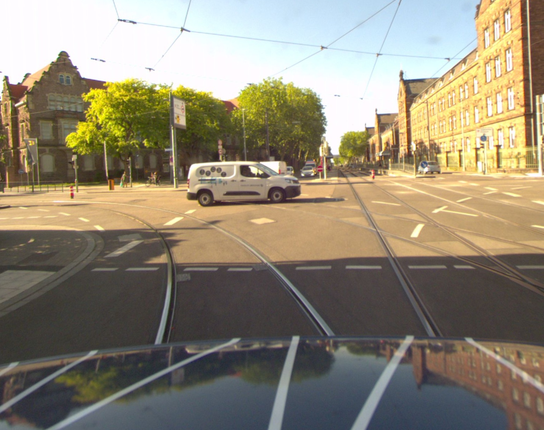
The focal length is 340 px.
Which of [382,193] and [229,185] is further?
[382,193]

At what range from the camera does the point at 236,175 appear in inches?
542

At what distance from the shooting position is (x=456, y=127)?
4903cm

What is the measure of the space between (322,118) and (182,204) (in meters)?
61.2

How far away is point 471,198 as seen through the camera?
13.0m

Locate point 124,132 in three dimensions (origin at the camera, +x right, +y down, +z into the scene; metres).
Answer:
(-19.22, -10.98, 44.69)

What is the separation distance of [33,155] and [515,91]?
179ft

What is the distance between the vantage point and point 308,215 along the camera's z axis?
10912 mm

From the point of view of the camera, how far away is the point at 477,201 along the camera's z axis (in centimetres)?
1197

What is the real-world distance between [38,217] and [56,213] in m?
1.07

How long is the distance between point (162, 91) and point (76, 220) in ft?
114

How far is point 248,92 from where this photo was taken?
175 ft

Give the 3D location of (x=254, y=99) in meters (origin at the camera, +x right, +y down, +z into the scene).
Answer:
(-2.77, -18.74, 52.94)

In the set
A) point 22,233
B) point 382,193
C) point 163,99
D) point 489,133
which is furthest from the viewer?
point 163,99

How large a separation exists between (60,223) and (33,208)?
25.7 ft

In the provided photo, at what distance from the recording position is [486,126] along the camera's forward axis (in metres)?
35.9

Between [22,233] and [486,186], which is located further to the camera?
[486,186]

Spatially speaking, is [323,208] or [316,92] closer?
[323,208]

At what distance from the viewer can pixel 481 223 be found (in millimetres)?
7966

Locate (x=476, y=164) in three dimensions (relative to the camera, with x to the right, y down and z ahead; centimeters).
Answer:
(2250, -547, 3488)

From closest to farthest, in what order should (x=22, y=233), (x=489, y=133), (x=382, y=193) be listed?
(x=22, y=233)
(x=382, y=193)
(x=489, y=133)

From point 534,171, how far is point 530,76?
8701 mm

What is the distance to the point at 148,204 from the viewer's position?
17603mm
